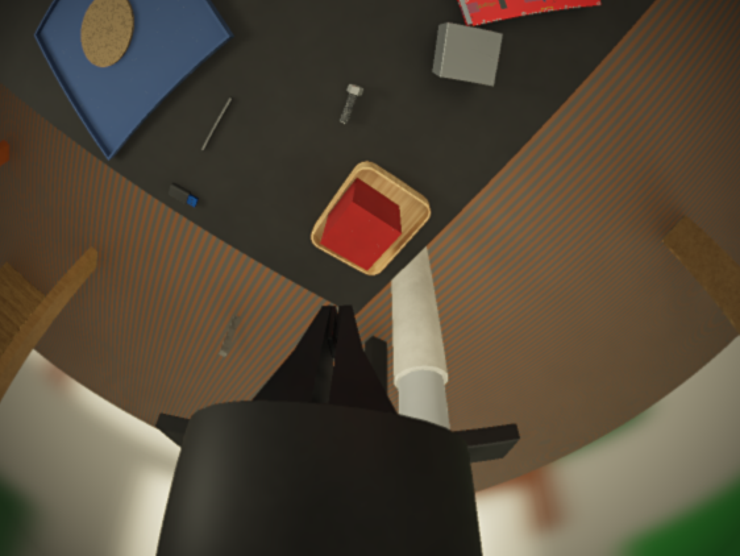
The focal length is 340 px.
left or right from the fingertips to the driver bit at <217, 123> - left
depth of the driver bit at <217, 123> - 30.1cm
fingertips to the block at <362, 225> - 17.9cm
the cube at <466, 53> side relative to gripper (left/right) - right
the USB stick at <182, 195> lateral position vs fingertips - 21.2cm left
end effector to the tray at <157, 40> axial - 23.2cm
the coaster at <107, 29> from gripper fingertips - 39.6cm
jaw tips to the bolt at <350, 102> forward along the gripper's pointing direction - 21.9cm
